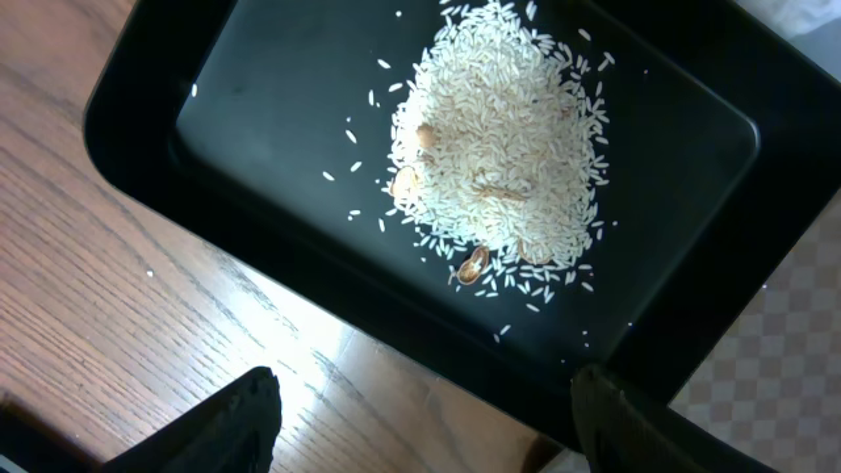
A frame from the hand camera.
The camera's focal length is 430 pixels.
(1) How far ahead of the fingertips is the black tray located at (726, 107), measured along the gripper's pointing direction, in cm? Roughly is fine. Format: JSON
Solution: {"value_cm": 14}
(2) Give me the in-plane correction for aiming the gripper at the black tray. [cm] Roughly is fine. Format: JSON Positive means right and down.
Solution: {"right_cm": 15, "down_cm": -4}
